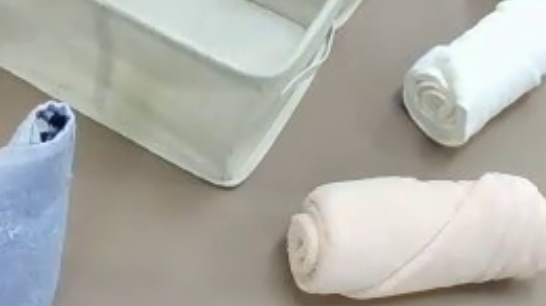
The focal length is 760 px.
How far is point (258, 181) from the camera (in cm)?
63.3
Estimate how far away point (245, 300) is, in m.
0.576
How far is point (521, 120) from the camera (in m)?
0.740
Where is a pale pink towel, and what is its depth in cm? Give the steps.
Pixel: (385, 237)
Opposite edges: (418, 181), (432, 287)
Size in pixels = √((432 − 418)² + (287 − 181)²) = 107 px
Real size ≈ 8.3 cm
Depth = focal length × real size ÷ size in pixels = 760 × 8.3 ÷ 107 = 59.0 cm
